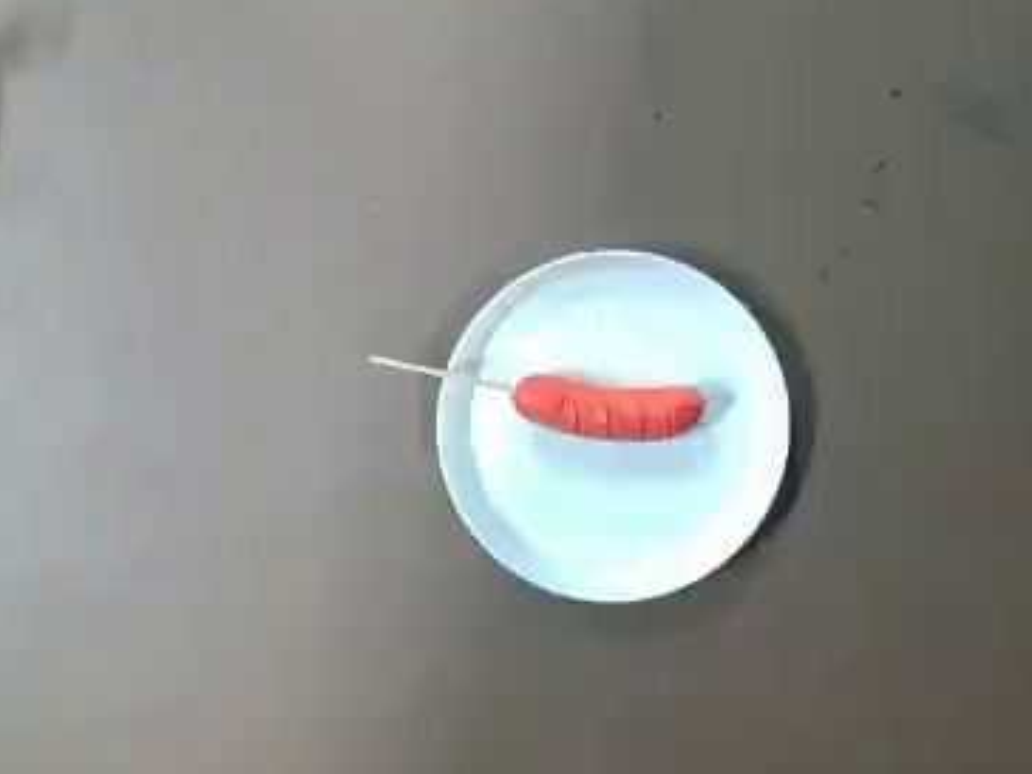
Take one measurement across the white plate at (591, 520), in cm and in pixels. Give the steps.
True span ≈ 18.4 cm
Edges: (613, 250), (613, 599)
Span in the image = 599 − 250 = 349 px
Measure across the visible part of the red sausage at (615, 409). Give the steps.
True span ≈ 9.7 cm
Edges: (513, 401), (703, 417)
Span in the image = √((703 − 513)² + (417 − 401)²) = 191 px
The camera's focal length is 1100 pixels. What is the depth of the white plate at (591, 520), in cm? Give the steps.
Distance = focal length × true span / span in the image = 1100 × 18.4 / 349 = 58.0 cm
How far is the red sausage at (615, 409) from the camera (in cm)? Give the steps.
Distance = focal length × true span / span in the image = 1100 × 9.7 / 191 = 55.9 cm
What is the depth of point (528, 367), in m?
0.584
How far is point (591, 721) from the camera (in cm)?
61.9
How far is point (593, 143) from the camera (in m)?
0.567
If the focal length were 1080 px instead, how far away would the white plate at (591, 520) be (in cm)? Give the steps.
Distance = focal length × true span / span in the image = 1080 × 18.4 / 349 = 56.9 cm
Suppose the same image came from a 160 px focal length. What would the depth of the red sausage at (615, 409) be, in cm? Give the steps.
Distance = focal length × true span / span in the image = 160 × 9.7 / 191 = 8.1 cm
